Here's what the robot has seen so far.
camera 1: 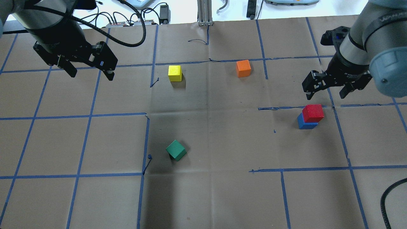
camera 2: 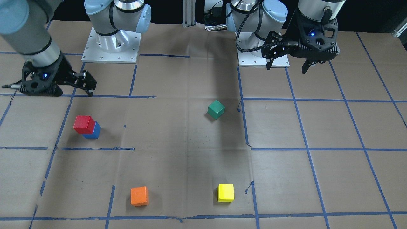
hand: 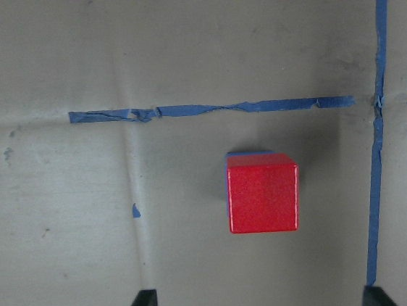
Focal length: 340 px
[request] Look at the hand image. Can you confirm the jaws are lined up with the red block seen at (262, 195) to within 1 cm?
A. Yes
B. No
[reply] B
